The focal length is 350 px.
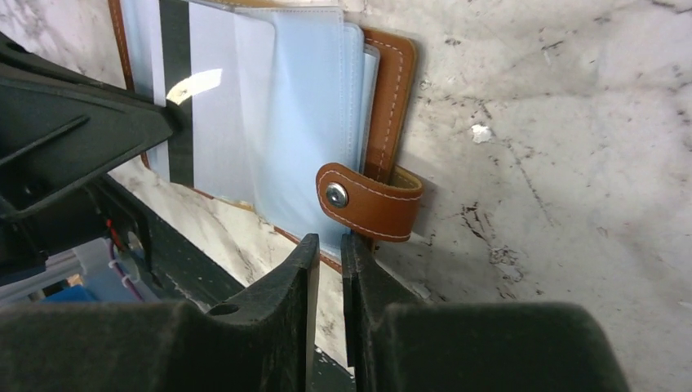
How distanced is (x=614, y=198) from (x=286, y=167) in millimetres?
113

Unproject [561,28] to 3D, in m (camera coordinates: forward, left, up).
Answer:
(0.083, -0.051, 0.041)

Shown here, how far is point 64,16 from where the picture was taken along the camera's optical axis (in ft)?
0.91

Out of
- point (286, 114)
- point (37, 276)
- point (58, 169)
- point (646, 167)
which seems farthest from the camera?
point (37, 276)

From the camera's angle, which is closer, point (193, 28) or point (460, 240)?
point (460, 240)

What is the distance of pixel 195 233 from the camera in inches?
10.47

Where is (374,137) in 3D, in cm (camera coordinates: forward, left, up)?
(12.3, -0.9, 2.1)

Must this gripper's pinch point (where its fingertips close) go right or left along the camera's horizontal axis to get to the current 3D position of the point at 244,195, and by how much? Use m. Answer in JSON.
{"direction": "left", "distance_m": 0.044}

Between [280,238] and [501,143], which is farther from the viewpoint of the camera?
[280,238]

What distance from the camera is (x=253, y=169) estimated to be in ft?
0.54

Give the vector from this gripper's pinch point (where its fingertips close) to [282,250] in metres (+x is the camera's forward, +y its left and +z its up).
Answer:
(0.047, 0.030, -0.010)

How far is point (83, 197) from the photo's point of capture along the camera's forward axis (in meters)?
0.36

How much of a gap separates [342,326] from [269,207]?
0.241 feet

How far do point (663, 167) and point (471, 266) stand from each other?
0.06m

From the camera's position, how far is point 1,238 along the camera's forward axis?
30.1 centimetres

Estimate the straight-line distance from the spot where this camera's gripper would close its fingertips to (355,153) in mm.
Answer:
42

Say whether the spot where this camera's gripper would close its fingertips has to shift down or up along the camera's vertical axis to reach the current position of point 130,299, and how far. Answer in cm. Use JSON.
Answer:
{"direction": "down", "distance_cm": 12.2}

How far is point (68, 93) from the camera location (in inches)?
5.83

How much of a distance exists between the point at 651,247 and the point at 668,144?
0.03 meters

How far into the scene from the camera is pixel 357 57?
11.3 centimetres

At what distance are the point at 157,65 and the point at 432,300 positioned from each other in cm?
15.7

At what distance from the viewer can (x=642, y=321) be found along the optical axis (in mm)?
95

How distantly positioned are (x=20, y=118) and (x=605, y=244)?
222mm

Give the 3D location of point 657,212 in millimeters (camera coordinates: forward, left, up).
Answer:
(84, -74, -3)

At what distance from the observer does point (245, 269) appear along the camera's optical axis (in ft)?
0.77

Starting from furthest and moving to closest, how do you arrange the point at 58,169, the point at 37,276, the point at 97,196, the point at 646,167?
the point at 37,276, the point at 97,196, the point at 58,169, the point at 646,167
